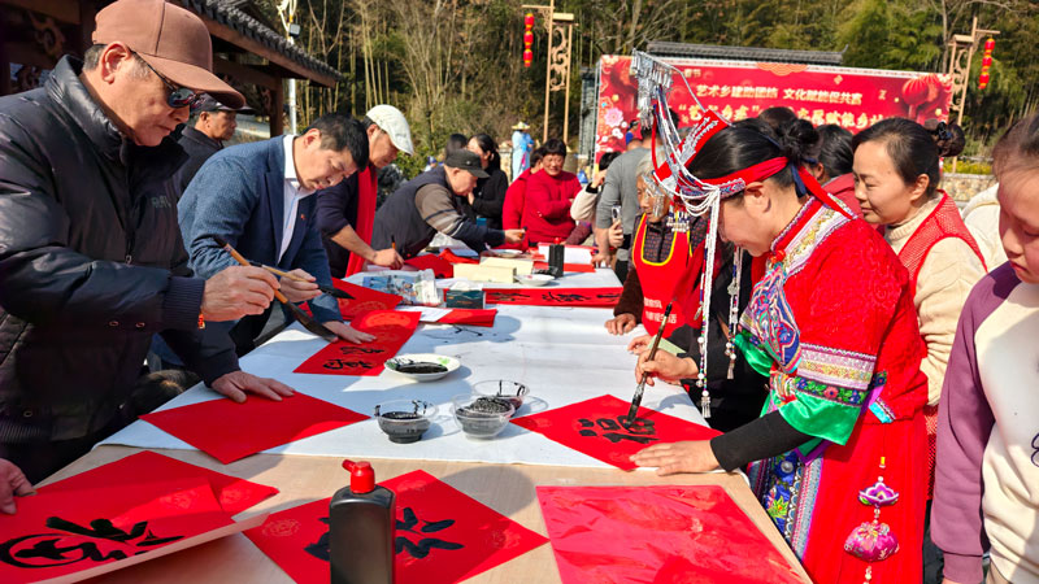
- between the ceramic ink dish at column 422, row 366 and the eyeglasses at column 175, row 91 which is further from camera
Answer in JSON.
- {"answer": "ceramic ink dish"}
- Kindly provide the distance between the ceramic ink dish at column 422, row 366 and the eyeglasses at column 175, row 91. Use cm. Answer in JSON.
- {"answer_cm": 61.1}
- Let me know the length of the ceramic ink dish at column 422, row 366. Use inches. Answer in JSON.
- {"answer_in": 5.3}
